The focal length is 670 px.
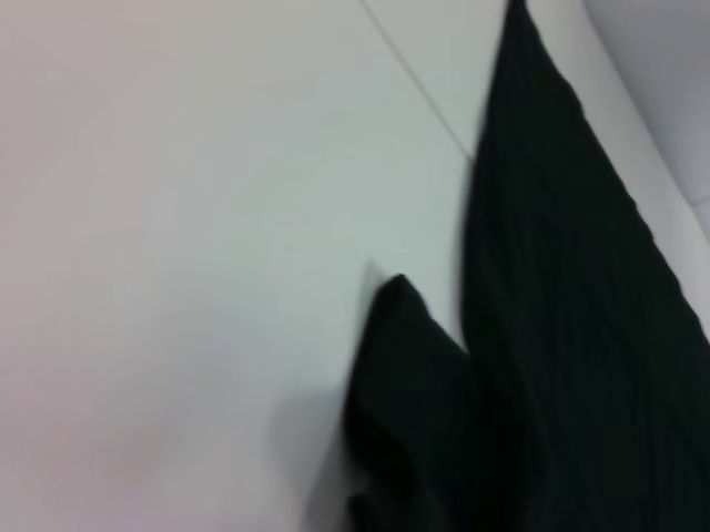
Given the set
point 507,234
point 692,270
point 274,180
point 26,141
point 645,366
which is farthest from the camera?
point 692,270

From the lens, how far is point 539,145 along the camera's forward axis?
50.4cm

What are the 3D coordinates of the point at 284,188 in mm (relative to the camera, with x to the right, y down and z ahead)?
(-23, -30, 248)

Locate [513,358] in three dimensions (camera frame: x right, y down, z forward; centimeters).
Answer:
(7.9, 4.2, 32.1)

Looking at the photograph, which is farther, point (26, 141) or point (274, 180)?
point (274, 180)

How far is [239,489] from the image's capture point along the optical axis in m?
0.18

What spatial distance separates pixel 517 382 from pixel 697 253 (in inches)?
29.20

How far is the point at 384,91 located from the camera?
1.118 feet

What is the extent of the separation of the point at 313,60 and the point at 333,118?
0.03 m

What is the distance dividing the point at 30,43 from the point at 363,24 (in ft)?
0.66

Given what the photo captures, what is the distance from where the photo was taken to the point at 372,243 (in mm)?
284

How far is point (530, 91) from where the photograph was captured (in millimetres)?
530

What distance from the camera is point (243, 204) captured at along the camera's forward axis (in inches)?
8.91

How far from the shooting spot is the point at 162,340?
182 millimetres

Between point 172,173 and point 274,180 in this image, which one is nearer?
point 172,173

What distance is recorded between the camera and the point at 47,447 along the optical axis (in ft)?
0.48

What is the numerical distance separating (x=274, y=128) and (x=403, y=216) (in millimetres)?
84

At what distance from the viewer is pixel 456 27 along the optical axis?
45.4cm

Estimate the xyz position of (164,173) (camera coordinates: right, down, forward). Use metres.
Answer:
(-0.054, -0.029, 0.202)

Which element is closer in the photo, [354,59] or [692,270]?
[354,59]

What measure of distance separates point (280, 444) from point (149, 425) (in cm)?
4.7

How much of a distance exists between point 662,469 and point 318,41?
38.3cm

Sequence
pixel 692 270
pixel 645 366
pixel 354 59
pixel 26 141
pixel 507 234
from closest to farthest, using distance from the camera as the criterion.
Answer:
1. pixel 26 141
2. pixel 354 59
3. pixel 507 234
4. pixel 645 366
5. pixel 692 270
